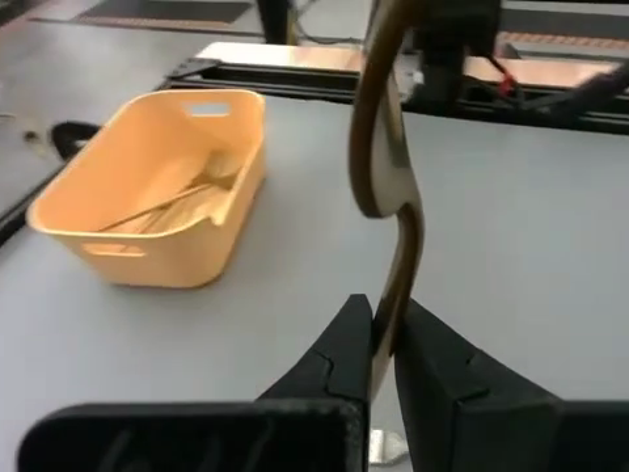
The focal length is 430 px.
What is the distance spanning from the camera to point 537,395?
2.28 inches

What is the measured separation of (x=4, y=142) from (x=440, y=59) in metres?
2.67

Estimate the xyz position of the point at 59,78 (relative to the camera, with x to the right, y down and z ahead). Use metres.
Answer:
(-1.697, -1.055, 2.944)

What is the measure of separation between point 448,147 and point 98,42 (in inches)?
144.11

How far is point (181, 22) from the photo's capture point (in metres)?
3.46

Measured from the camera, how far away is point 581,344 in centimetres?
27.8

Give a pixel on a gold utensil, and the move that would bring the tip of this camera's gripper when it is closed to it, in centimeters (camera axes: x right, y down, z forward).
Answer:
(381, 157), offset (-0.5, -3.4, -3.1)

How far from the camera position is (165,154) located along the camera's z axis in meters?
0.47

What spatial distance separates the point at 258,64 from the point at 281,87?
2.87 inches

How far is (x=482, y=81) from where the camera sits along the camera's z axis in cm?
49.4

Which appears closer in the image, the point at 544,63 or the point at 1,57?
the point at 544,63

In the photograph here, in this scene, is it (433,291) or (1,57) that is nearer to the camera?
(433,291)

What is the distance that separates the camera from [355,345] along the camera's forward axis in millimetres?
75

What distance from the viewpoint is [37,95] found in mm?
2793

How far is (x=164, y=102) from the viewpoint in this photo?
17.73 inches

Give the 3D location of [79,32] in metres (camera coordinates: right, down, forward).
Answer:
(-1.881, -1.637, 3.529)

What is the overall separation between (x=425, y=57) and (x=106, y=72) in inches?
119.23

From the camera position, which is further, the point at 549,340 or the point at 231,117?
the point at 231,117
